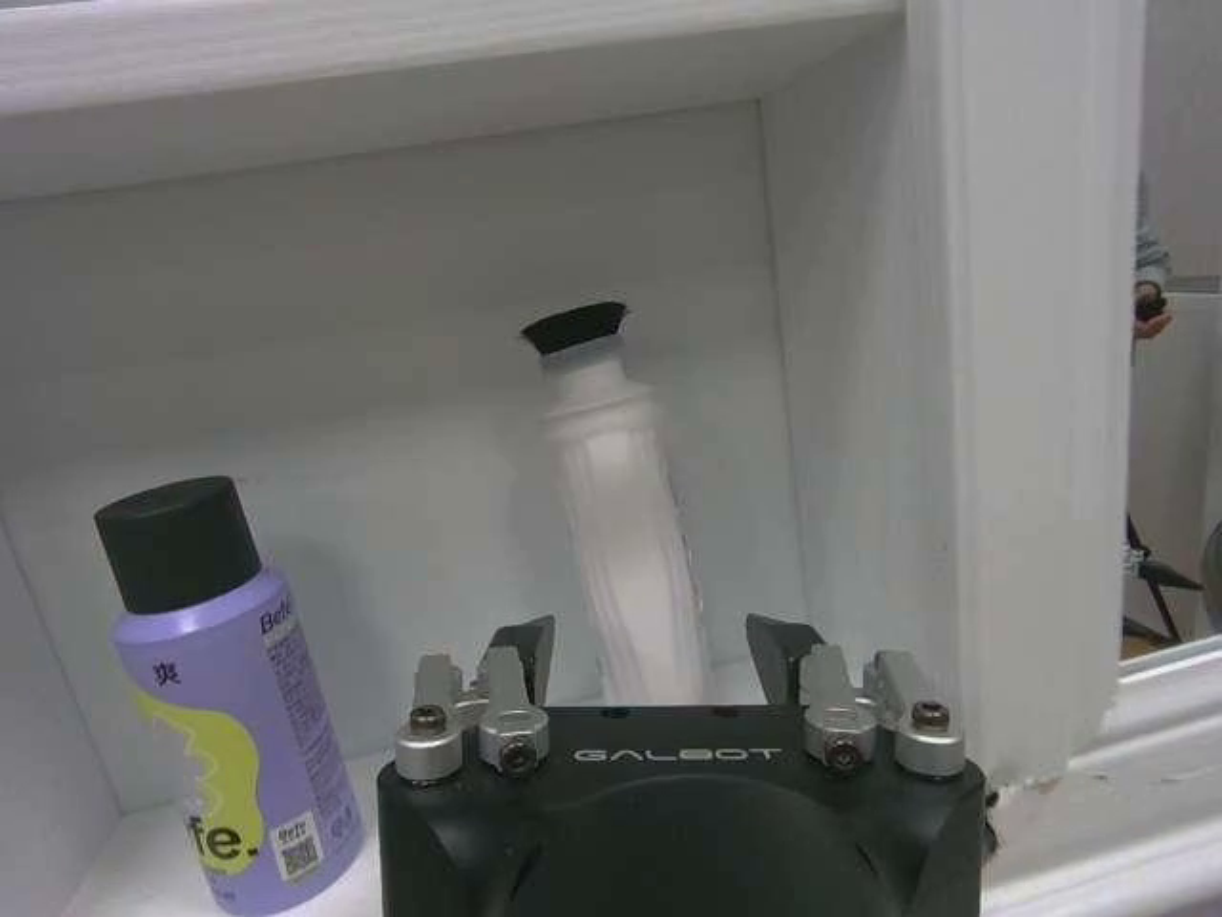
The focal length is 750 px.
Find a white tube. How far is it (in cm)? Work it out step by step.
Location: (621, 537)
Edges: (568, 521), (674, 496)
Span in pixels = √((674 - 568)² + (521 - 496)²) = 109 px
Physical span ≈ 3.2 cm
Distance from the camera = focal length × physical span / span in pixels = 750 × 3.2 / 109 = 22.0 cm
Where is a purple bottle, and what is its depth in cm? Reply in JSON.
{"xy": [220, 717], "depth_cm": 19.8}
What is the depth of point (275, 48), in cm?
14.7
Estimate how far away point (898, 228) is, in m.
0.182
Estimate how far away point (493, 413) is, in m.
0.266
